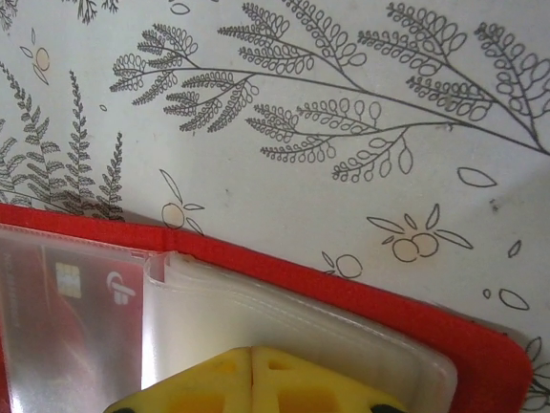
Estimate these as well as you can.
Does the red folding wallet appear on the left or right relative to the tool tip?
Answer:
Going by the photo, right.
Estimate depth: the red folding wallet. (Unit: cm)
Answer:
Maybe 7.1 cm.
